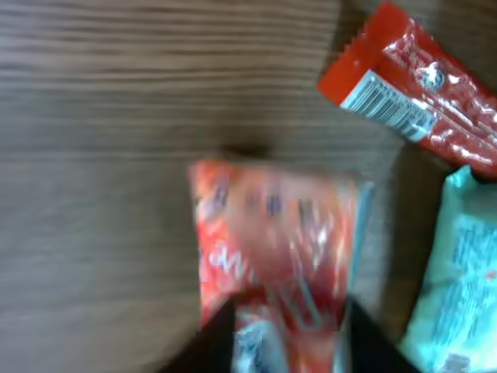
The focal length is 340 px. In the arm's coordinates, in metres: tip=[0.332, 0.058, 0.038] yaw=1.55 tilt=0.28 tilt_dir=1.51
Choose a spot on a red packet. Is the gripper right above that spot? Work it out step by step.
Red packet: pixel (273, 249)
Spot straight below the gripper: (291, 309)
Gap right in the picture ≈ -0.004 m
Gap up in the picture ≈ 0.021 m
Picture right, in the arm's axes = (cos(yaw), sin(yaw)) = (cos(1.55), sin(1.55)) = (0.021, 1.000)
Picture up, in the arm's axes = (-sin(yaw), cos(yaw)) = (-1.000, 0.021)
Move = gap right × picture right + gap up × picture up = -0.004 × (0.021, 1.000) + 0.021 × (-1.000, 0.021) = (-0.021, -0.004) m
Target = tip + move = (0.332, 0.058) + (-0.021, -0.004) = (0.311, 0.054) m
Length of the move = √((-0.021)² + (-0.004)²) = 0.021 m
Lined up (within 0.02 m)? 0.021 ≥ 0.02, so no
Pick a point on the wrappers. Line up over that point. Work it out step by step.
Wrappers: pixel (450, 104)
Spot straight below the gripper: (291, 309)
Gap right in the picture ≈ 0.068 m
Gap up in the picture ≈ 0.047 m
Picture right, in the arm's axes = (cos(yaw), sin(yaw)) = (cos(1.55), sin(1.55)) = (0.021, 1.000)
Picture up, in the arm's axes = (-sin(yaw), cos(yaw)) = (-1.000, 0.021)
Move = gap right × picture right + gap up × picture up = 0.068 × (0.021, 1.000) + 0.047 × (-1.000, 0.021) = (-0.046, 0.069) m
Target = tip + move = (0.332, 0.058) + (-0.046, 0.069) = (0.286, 0.127) m
Length of the move = √((-0.046)² + 0.069²) = 0.083 m
Lined up before the move (within 0.02 m)? 0.083 ≥ 0.02, so no
